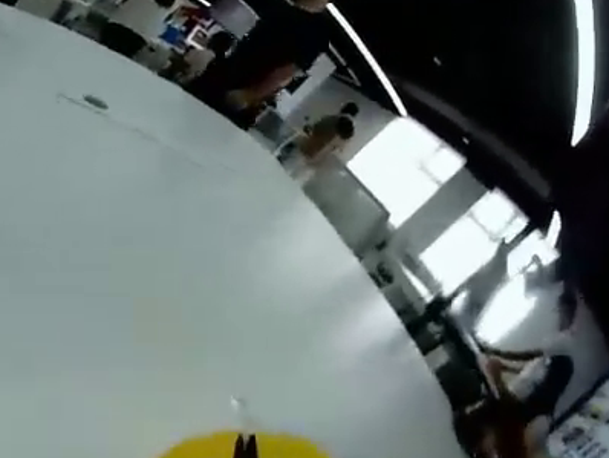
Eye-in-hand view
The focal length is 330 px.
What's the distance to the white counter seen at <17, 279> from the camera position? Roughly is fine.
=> 0.1 m
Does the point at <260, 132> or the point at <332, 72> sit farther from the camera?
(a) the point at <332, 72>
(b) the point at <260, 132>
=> (a) the point at <332, 72>
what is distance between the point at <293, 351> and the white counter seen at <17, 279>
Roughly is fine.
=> 0.2 m
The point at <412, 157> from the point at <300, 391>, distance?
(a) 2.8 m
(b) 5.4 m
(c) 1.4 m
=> (b) 5.4 m
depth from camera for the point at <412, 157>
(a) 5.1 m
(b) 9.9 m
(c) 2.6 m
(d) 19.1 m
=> (a) 5.1 m
